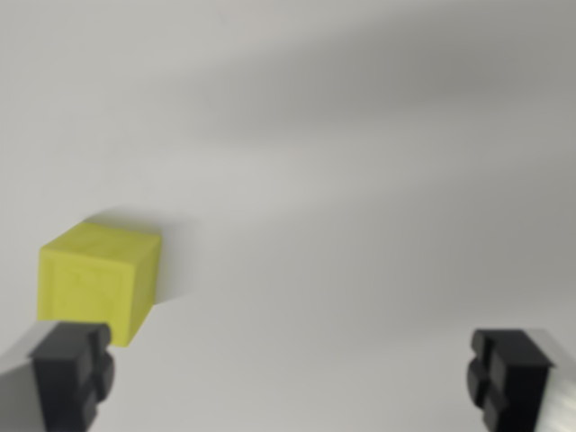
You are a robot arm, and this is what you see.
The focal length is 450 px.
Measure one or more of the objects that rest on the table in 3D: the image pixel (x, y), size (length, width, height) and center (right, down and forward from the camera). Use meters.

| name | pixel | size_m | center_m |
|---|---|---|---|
| yellow cube | [92, 272] | [0.056, 0.055, 0.049] | [-0.114, 0.039, 0.289] |

